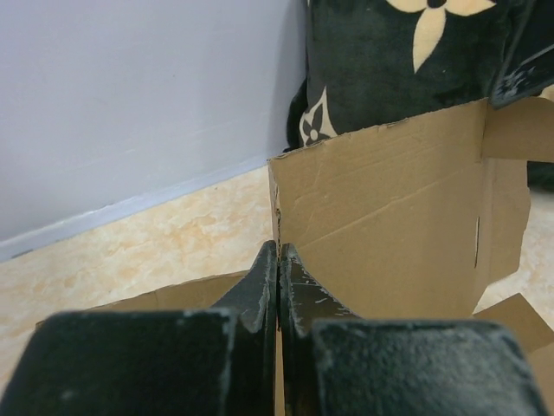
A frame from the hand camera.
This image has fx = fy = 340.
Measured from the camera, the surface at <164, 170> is 58.3 cm away.
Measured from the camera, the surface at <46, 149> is 46.2 cm away.
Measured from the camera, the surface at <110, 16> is 42.0 cm away.
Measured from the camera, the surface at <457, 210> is 29.8 cm away.
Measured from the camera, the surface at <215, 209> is 55.9 cm away.
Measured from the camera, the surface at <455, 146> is 26.6 cm away.
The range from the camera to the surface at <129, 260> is 47.4 cm.
